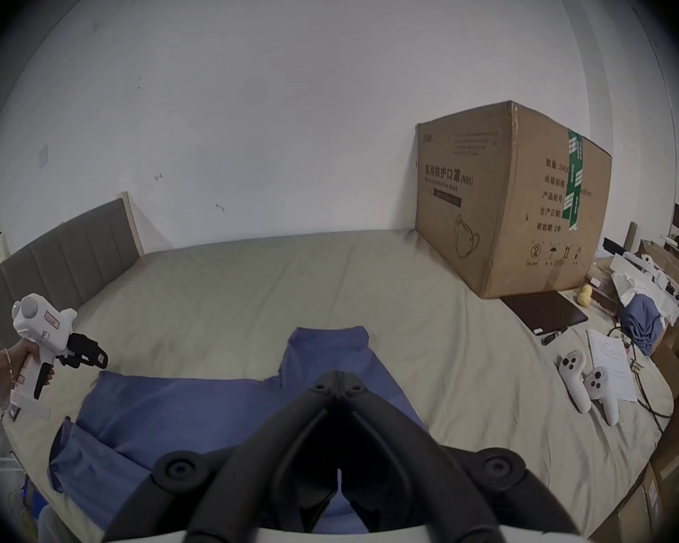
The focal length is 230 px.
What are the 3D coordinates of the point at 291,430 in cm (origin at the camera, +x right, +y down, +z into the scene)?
(-1.6, 5.2, 6.3)

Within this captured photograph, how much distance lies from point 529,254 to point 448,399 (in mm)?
441

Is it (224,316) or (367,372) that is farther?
(224,316)

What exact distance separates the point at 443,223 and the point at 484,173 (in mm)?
291

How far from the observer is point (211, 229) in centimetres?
101.1

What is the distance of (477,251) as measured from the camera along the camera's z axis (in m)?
0.55

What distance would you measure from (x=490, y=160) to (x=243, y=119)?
0.93 metres

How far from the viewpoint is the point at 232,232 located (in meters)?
1.02

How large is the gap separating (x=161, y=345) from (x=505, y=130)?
0.90 meters

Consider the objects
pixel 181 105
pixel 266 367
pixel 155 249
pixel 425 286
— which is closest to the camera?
pixel 266 367

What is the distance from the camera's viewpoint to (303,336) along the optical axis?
0.44 meters

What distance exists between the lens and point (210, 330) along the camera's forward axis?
1.489ft

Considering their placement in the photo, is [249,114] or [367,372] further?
[249,114]

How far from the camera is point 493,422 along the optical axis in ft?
0.79

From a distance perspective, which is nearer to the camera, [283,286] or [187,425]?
[187,425]

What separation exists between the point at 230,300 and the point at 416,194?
883 millimetres

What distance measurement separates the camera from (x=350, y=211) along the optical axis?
39.92 inches

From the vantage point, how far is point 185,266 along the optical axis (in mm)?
789

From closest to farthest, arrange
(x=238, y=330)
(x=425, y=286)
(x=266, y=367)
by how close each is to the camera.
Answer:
(x=266, y=367) < (x=238, y=330) < (x=425, y=286)

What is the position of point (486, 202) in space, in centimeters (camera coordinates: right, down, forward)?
(36.7, -17.4, 48.8)

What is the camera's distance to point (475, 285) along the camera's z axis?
558mm

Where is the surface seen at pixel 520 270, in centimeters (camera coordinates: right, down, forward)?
(47.9, -0.5, 49.1)

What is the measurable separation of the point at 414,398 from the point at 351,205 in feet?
2.80
